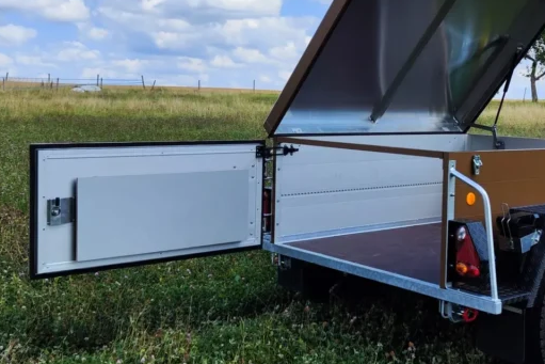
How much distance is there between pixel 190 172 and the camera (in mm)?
4551

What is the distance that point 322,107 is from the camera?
5598 mm

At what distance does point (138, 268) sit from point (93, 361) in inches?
91.3

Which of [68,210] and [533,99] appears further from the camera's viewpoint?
[533,99]

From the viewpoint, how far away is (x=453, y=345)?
4651 mm

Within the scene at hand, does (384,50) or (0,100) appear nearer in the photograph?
(384,50)

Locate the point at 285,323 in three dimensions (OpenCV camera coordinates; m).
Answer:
(0.09, 0.92, 4.85)

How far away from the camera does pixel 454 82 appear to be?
6198mm

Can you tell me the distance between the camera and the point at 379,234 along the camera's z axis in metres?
5.63

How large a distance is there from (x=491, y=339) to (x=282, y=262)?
1.58 meters

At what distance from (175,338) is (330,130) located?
2059mm

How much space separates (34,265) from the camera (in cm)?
415

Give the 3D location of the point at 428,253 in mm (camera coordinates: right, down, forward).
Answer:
(1075, 490, 4989)

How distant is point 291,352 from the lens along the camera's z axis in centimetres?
438

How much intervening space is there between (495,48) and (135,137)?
11.5 metres

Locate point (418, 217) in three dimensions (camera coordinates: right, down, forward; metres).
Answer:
(1.23, 0.29, 6.07)

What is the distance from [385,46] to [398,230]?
1.48 m

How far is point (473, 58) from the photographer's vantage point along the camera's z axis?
5.94m

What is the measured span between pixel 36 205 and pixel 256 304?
208 cm

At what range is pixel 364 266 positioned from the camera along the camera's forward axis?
4313 mm

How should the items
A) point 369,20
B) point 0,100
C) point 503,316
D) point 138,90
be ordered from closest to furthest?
point 503,316 < point 369,20 < point 0,100 < point 138,90

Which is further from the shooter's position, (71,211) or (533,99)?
(533,99)

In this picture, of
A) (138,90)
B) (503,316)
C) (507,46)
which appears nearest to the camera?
(503,316)
